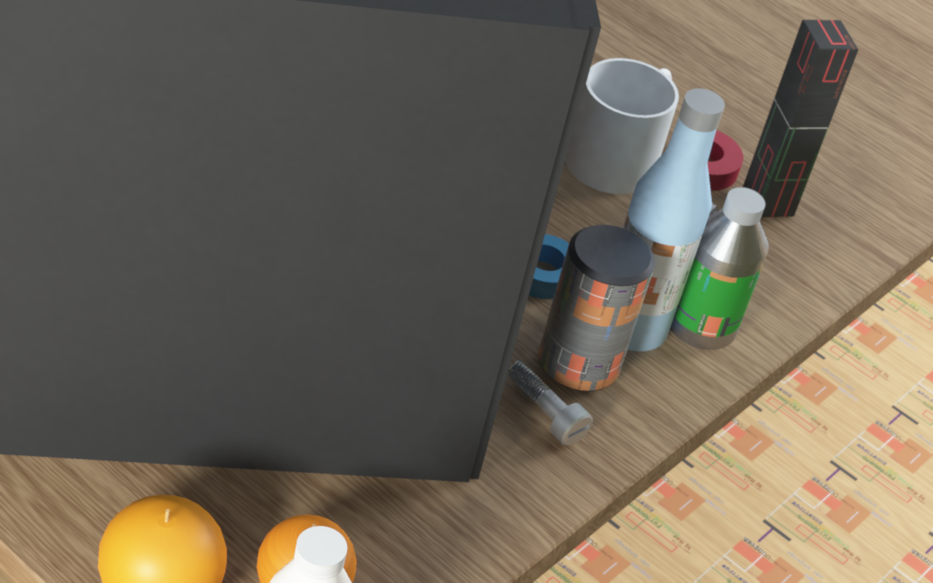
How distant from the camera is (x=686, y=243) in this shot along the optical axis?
1461mm

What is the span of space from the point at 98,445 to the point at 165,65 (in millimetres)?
338

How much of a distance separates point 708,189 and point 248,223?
1.305ft

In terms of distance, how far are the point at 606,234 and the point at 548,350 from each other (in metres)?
0.11

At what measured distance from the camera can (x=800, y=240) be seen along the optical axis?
1.68 m

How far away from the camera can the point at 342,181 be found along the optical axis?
119.6 cm

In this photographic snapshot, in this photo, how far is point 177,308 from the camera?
1261 millimetres

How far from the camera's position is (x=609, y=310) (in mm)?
1428

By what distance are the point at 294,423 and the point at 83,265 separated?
203 millimetres

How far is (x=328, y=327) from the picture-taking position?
1.28 m

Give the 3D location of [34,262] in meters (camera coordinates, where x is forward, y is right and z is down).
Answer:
(1.224, -0.275, -0.018)

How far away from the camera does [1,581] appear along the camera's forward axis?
210.7cm

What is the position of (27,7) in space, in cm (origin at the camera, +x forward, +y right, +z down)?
(108.9, -24.9, -16.1)

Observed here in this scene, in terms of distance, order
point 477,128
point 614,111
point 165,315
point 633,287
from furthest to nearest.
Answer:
point 614,111
point 633,287
point 165,315
point 477,128

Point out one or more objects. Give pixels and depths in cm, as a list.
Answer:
- bolt [562, 415]: 143.2 cm

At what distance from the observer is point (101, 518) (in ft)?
4.33

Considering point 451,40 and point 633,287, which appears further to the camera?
point 633,287

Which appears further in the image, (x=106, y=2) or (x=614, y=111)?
(x=614, y=111)
